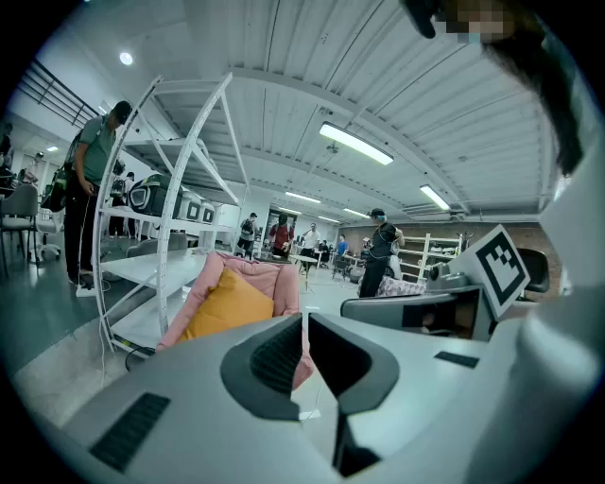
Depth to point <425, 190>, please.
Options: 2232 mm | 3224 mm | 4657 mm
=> 2232 mm
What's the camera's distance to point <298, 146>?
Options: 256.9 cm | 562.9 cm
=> 256.9 cm
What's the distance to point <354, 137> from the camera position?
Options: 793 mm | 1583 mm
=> 1583 mm
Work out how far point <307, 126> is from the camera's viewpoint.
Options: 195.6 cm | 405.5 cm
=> 195.6 cm
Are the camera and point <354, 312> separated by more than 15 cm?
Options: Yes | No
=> No
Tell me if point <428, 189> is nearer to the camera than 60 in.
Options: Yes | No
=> No
